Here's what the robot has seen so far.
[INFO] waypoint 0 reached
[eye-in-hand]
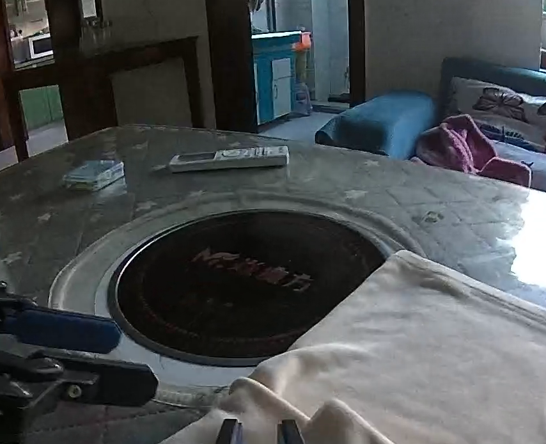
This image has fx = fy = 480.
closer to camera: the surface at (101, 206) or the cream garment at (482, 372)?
The cream garment at (482, 372)

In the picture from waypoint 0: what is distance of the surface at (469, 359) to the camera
Approximately 27.0 cm

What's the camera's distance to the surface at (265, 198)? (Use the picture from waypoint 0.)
Approximately 53.0 cm

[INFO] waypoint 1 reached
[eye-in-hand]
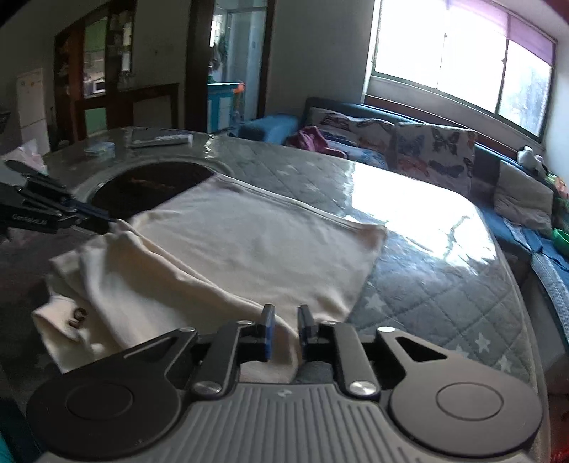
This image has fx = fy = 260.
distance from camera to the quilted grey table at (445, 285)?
Approximately 26.8 cm

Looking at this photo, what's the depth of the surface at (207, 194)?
Approximately 37.1 cm

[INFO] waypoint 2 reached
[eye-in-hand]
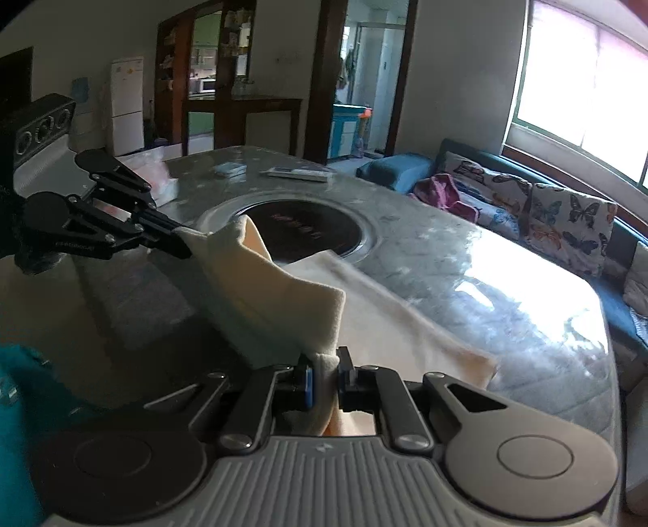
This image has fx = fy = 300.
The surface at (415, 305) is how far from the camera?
Approximately 37.8 cm

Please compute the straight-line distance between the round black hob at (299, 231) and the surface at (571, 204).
Approximately 178.3 cm

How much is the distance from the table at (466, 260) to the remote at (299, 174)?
Approximately 44.9 cm

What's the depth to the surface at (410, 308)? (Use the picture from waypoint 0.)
Approximately 32.3 cm

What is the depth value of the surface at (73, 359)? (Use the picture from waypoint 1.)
Approximately 14.0 cm

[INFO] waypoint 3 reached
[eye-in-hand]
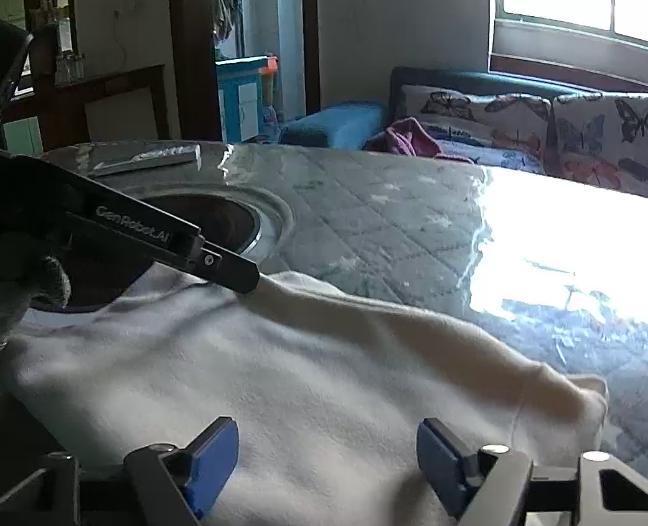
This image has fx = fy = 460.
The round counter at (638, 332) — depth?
Approximately 25.0 cm

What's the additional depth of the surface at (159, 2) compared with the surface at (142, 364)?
Approximately 197.8 cm

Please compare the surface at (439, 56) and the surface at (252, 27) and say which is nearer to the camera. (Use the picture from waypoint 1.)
The surface at (439, 56)

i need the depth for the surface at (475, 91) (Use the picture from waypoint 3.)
Approximately 176.7 cm

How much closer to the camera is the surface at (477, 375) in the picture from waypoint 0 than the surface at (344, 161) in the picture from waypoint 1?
33.1 cm

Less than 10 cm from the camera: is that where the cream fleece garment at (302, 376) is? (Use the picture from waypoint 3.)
No

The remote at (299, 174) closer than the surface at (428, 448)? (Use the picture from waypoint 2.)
No

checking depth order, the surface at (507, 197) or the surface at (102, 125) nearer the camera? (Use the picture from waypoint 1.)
The surface at (507, 197)

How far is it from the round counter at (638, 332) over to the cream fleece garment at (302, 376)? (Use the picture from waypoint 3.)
Approximately 22.4 cm

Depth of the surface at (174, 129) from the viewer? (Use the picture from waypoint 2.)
Approximately 345.2 cm

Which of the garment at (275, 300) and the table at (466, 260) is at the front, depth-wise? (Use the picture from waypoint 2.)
The garment

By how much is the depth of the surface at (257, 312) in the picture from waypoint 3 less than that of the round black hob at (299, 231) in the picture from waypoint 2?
26.9 cm

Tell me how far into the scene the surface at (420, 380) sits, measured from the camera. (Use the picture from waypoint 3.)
Approximately 19.3 cm

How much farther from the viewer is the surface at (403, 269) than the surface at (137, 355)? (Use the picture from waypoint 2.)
Approximately 18.3 cm

